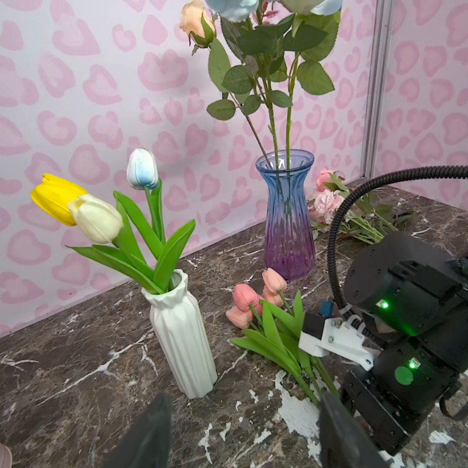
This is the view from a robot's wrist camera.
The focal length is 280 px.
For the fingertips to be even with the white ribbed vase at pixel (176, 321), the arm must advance 188 mm.
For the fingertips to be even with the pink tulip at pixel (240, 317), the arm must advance 313 mm.
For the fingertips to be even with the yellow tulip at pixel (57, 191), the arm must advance 168 mm.
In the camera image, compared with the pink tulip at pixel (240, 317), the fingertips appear lower.
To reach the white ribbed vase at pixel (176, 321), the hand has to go left.
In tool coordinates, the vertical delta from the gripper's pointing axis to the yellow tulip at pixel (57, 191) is 22 mm up.
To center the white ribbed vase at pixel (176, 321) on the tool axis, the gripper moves 77 mm left and 125 mm down.
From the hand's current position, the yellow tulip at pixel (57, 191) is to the left.
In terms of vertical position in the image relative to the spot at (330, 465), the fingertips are further up.
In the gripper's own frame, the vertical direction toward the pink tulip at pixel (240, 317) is down.
